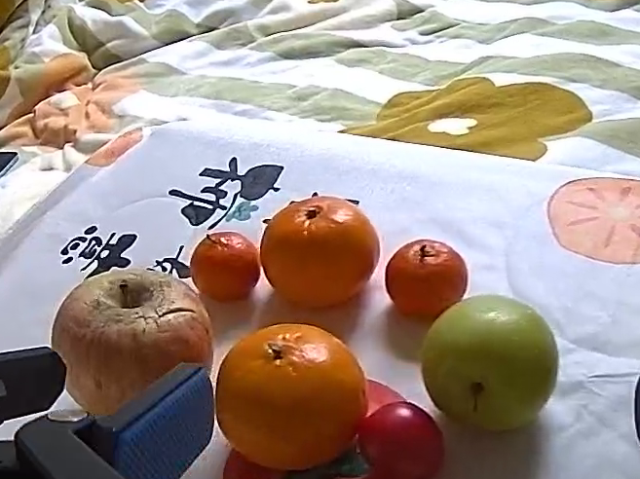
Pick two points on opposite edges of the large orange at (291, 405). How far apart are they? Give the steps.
Actual size ≈ 5.7 cm
Edges: (291, 324), (291, 469)
Apparent size = 469 - 324 = 145 px
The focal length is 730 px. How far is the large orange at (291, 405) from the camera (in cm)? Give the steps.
Depth = focal length * actual size / apparent size = 730 * 5.7 / 145 = 28.7 cm
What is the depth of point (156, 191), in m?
0.46
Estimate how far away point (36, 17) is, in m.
1.04
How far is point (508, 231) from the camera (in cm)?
39.1
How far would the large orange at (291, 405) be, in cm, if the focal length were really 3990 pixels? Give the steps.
Depth = focal length * actual size / apparent size = 3990 * 5.7 / 145 = 156.8 cm
